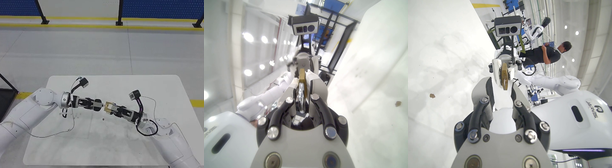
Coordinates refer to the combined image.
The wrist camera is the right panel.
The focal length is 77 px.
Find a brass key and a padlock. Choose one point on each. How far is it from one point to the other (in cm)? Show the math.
Brass key: at (505, 85), depth ≈ 14.7 cm
Padlock: at (504, 71), depth ≈ 13.7 cm
Difference in the image plane ≈ 2.4 cm
Depth difference = 14.7 − 13.7 = 1.0 cm
Total distance = √(difference in the image plane² + depth difference²) = √(2.4² + 1.0²) = 2.6 cm
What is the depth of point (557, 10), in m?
3.566
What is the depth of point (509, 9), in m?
4.348
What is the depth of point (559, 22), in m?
3.878
